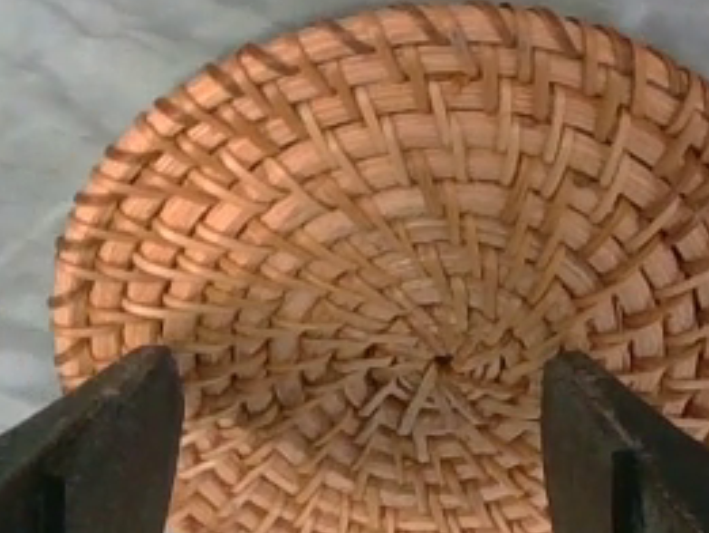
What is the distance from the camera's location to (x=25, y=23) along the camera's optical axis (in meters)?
0.133

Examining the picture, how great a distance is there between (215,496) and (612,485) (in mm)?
80

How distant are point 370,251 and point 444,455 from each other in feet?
0.118

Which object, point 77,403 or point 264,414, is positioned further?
point 264,414

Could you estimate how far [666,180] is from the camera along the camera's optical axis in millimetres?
133

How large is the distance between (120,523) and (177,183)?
4.3cm

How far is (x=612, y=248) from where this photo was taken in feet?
0.451

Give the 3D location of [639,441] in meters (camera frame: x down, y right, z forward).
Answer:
(0.017, 0.028, 0.103)

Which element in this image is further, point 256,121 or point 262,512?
point 262,512

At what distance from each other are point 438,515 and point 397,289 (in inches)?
1.61

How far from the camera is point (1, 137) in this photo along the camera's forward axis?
14.2cm

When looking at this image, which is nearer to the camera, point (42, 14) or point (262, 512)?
point (42, 14)

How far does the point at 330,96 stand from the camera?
0.131 metres

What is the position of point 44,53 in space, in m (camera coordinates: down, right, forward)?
(-0.027, -0.039, 0.135)

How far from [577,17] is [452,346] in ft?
0.156

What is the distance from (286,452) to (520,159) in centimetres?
5.8

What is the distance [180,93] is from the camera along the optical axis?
0.135 meters

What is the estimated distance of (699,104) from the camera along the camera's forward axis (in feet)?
0.427

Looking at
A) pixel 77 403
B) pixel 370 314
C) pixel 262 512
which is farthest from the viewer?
pixel 262 512

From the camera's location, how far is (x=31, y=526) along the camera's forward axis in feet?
0.306

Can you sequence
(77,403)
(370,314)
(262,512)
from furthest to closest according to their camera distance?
1. (262,512)
2. (370,314)
3. (77,403)

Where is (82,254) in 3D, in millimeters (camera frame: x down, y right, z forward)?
(-2, -36, 145)

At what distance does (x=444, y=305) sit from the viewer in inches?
5.67
